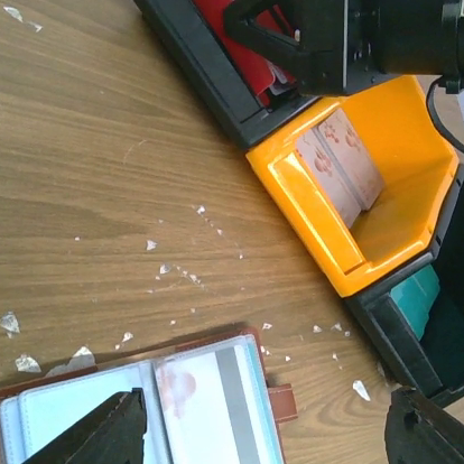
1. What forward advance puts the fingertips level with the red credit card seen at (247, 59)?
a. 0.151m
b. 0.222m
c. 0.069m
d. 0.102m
b. 0.222m
